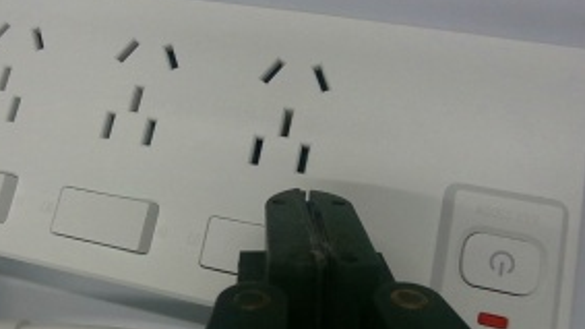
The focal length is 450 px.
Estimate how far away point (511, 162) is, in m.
0.111
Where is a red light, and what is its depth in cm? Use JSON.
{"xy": [490, 321], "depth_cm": 10.3}
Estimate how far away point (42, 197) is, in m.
0.126
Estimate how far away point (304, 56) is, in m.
0.124
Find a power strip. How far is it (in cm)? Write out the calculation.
Location: (85, 125)
Opposite edges: (192, 300), (234, 7)
Span in pixels = √((234 - 192)² + (300 - 7)²) = 296 px
Real span ≈ 8.3 cm
Distance = focal length × real span / span in pixels = 450 × 8.3 / 296 = 12.6 cm
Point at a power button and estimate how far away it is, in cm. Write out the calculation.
Location: (499, 259)
Opposite edges: (461, 257), (538, 270)
Span in pixels = √((538 - 461)² + (270 - 257)²) = 78 px
Real span ≈ 1.8 cm
Distance = focal length × real span / span in pixels = 450 × 1.8 / 78 = 10.4 cm
